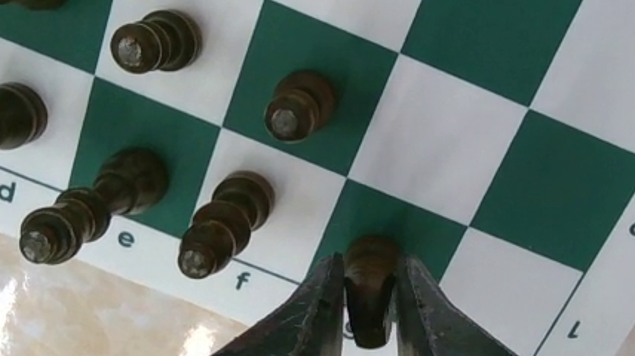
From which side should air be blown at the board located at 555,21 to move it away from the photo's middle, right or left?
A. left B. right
A

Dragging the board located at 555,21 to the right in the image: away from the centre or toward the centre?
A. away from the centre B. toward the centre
A

